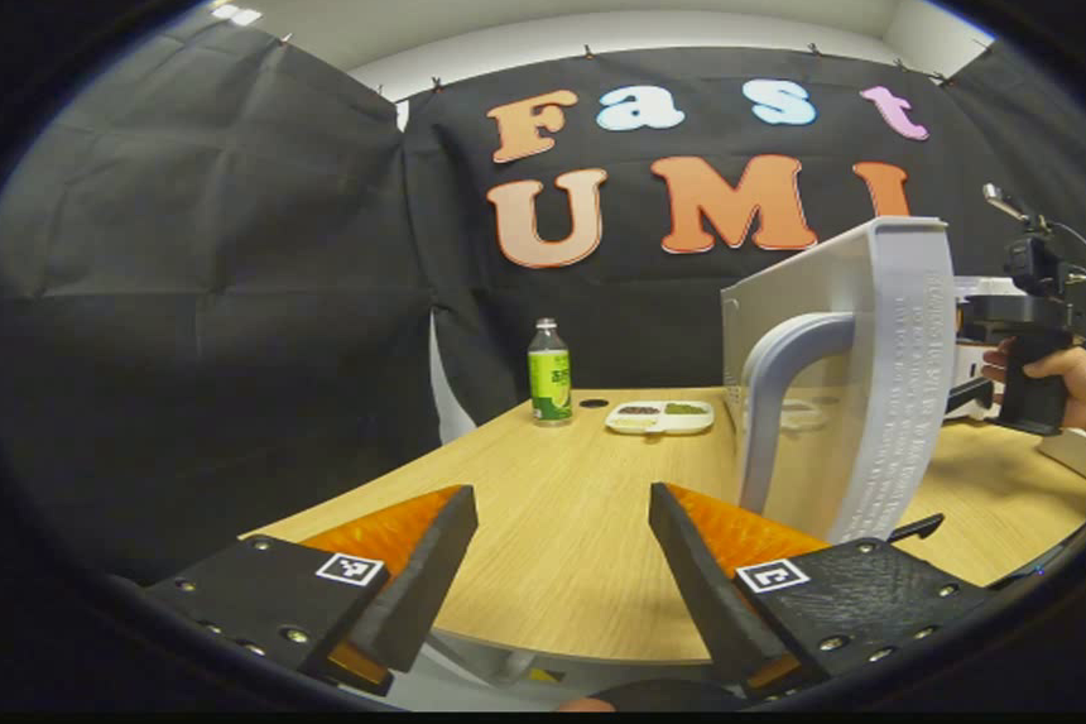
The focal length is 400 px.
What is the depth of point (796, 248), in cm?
75.5
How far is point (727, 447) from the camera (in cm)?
47.1
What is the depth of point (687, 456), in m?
0.456
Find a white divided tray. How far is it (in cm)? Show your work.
Position in the image: (624, 422)
Endpoints: (606, 416), (714, 416)
Span in the image = 714 - 606 = 108 px
True span: about 17.1 cm
Depth = focal length * true span / span in the image = 400 * 17.1 / 108 = 63.3 cm
